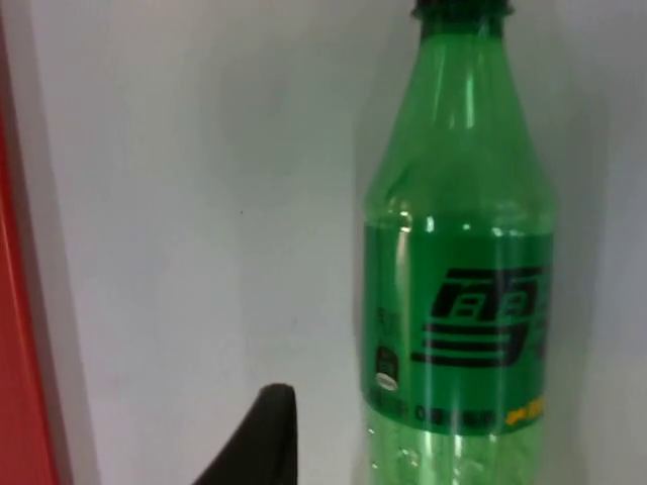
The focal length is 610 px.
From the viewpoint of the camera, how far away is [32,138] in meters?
0.234

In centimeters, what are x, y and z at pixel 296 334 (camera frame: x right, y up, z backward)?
(-1.0, -2.9, -23.9)

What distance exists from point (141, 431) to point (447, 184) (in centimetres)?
16.2

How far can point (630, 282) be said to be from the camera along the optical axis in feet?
0.742

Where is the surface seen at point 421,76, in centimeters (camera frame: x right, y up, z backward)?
(2.9, 5.4, -18.1)

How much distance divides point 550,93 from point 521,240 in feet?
0.254

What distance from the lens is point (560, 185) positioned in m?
0.223

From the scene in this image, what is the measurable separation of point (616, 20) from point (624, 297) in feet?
0.319

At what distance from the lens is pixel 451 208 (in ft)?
0.550

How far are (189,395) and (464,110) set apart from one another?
152 mm

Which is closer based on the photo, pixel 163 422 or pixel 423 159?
pixel 423 159

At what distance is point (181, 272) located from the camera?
9.38 inches

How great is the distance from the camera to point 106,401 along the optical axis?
25.0cm

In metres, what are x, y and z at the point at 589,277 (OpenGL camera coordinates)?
(0.098, -0.006, -0.227)

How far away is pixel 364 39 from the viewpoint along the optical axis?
21.9cm

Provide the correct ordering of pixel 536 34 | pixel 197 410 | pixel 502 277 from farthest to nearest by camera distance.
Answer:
1. pixel 197 410
2. pixel 536 34
3. pixel 502 277

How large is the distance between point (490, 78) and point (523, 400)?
9.3cm

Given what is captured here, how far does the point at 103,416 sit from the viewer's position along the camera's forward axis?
0.823 ft

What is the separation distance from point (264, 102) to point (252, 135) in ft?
0.042

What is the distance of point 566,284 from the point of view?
8.98 inches

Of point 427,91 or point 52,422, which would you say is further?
point 52,422

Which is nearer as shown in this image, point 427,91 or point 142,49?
point 427,91

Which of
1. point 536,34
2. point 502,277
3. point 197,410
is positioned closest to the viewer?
point 502,277
